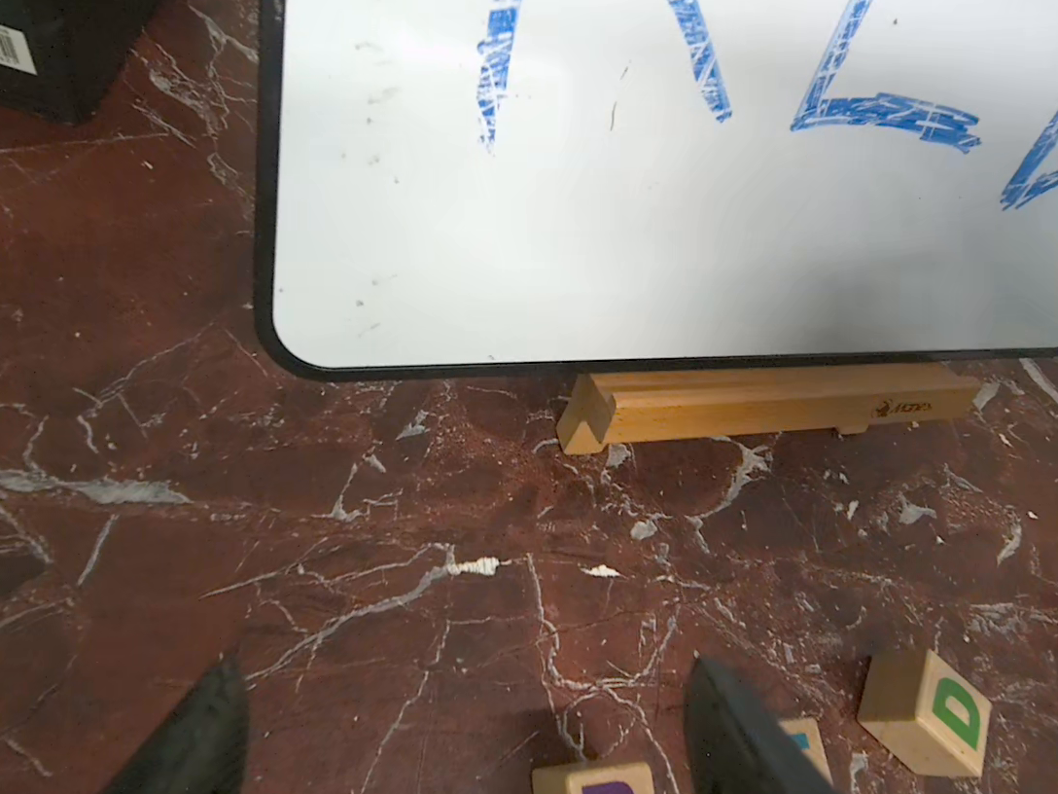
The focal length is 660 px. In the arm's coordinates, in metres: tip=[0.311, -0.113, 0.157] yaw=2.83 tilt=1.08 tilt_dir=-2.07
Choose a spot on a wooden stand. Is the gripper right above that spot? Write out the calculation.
Wooden stand: at (623, 407)
Where the gripper would land: (316, 729)
Offset right in the image: about 0.087 m
Offset up in the image: about 0.090 m
Image right, in the arm's axes = (cos(yaw), sin(yaw)) = (cos(2.83), sin(2.83)) = (-0.952, 0.307)
Image up, in the arm's axes = (-sin(yaw), cos(yaw)) = (-0.307, -0.952)
Move = offset right * image right + offset up * image up = 0.087 * (-0.952, 0.307) + 0.090 * (-0.307, -0.952) = (-0.110, -0.059) m
New position = tip + move = (0.311, -0.113) + (-0.110, -0.059) = (0.201, -0.172) m
Distance to move = sqrt((-0.110)^2 + (-0.059)^2) = 0.125 m
Lined up (within 0.02 m)? 0.125 >= 0.02, so no
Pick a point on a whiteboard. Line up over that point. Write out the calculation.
Whiteboard: at (766, 46)
Where the gripper would land: (316, 729)
Offset right in the image: about 0.090 m
Offset up in the image: about 0.157 m
Image right, in the arm's axes = (cos(yaw), sin(yaw)) = (cos(2.83), sin(2.83)) = (-0.952, 0.307)
Image up, in the arm's axes = (-sin(yaw), cos(yaw)) = (-0.307, -0.952)
Move = offset right * image right + offset up * image up = 0.090 * (-0.952, 0.307) + 0.157 * (-0.307, -0.952) = (-0.134, -0.122) m
New position = tip + move = (0.311, -0.113) + (-0.134, -0.122) = (0.177, -0.235) m
Distance to move = sqrt((-0.134)^2 + (-0.122)^2) = 0.181 m
Lined up already (within 0.02 m)? 0.181 >= 0.02, so no
